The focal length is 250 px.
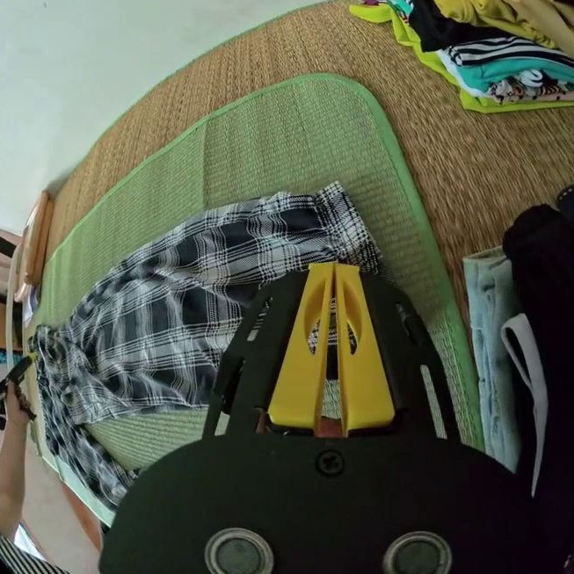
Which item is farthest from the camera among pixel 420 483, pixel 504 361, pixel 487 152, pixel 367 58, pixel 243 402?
pixel 367 58

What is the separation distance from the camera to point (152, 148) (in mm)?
369

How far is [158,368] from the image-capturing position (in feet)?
0.86

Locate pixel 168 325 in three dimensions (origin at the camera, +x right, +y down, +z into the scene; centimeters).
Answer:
(-13.3, 4.3, 26.1)

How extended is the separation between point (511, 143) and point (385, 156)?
13.1 centimetres

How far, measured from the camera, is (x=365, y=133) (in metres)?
0.20

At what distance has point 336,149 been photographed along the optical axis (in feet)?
0.71

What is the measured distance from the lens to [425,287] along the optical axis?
16.8cm

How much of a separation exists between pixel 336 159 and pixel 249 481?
0.24 m

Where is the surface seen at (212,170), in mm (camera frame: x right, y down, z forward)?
(-96, -140, 282)

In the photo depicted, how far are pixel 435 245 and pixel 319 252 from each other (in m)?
0.09

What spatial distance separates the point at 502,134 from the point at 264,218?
0.816 feet

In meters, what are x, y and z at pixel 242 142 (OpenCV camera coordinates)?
(-0.060, -0.172, 0.270)

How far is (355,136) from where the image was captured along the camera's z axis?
0.21m

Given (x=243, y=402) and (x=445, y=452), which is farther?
(x=243, y=402)

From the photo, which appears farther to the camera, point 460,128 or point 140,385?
point 140,385

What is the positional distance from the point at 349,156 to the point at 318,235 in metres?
0.09

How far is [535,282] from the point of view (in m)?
0.06

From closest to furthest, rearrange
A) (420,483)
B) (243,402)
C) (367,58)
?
1. (420,483)
2. (243,402)
3. (367,58)

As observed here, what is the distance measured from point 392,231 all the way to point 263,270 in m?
0.12

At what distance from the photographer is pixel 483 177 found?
155 millimetres

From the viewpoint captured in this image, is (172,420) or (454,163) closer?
(454,163)

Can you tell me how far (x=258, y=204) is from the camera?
0.716 feet
